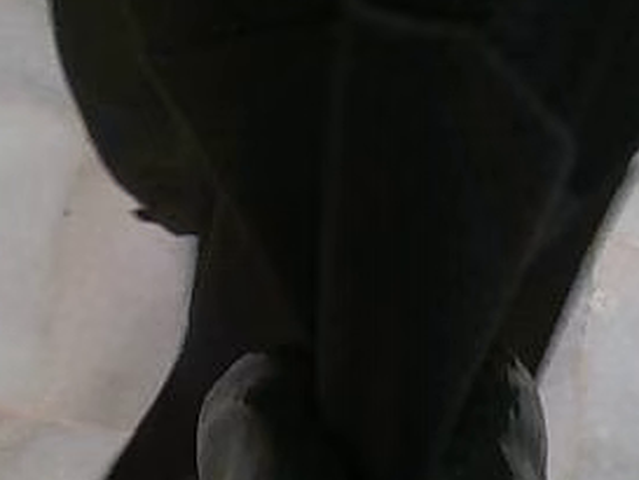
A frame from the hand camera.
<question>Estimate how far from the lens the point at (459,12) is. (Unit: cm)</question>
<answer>Approximately 7.6 centimetres.</answer>
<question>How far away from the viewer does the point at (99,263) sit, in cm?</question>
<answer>Approximately 71.0 centimetres.</answer>
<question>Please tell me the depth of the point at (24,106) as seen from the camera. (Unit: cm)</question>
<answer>Approximately 75.6 centimetres.</answer>
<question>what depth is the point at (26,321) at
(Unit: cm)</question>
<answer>Approximately 68.5 centimetres.</answer>
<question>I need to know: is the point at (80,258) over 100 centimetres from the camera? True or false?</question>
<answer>False.</answer>
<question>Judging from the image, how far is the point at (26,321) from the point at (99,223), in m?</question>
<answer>Approximately 0.094 metres.</answer>
